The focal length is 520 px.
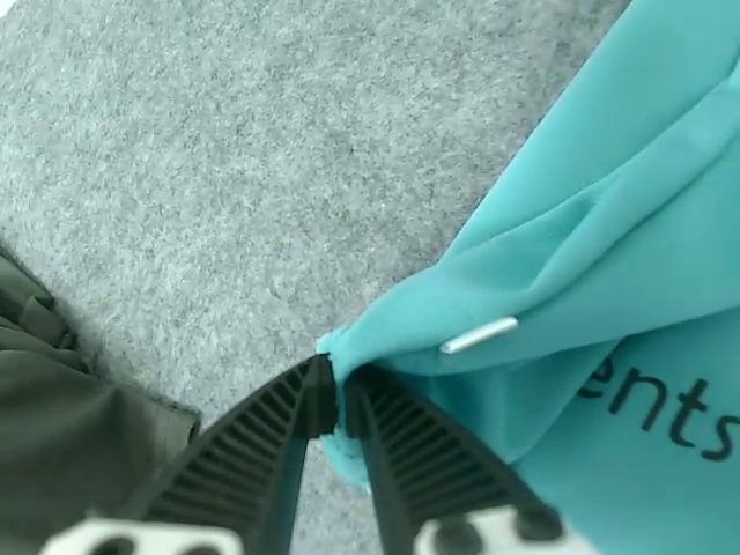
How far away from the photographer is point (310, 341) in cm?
19.8

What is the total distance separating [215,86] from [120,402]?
5.79 inches

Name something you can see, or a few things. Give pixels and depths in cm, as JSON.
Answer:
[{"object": "teal shirt", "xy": [578, 289], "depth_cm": 12.7}]

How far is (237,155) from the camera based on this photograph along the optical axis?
23.0cm

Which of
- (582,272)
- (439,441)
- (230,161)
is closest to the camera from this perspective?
(439,441)

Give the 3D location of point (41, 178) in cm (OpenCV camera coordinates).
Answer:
(-18.3, -5.6, 29.2)

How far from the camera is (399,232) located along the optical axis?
189 millimetres

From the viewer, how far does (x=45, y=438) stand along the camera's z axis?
0.19m

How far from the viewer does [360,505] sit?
0.18 metres

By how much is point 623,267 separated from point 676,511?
6.3 cm

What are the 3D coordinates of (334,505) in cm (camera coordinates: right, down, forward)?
(-1.2, 8.0, 18.3)

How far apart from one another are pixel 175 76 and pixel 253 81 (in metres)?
0.05

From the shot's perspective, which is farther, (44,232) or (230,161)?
(44,232)

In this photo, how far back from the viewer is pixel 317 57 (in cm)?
21.9

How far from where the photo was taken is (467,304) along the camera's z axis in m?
0.13

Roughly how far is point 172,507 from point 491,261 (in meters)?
0.09

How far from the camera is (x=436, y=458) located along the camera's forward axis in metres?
0.09
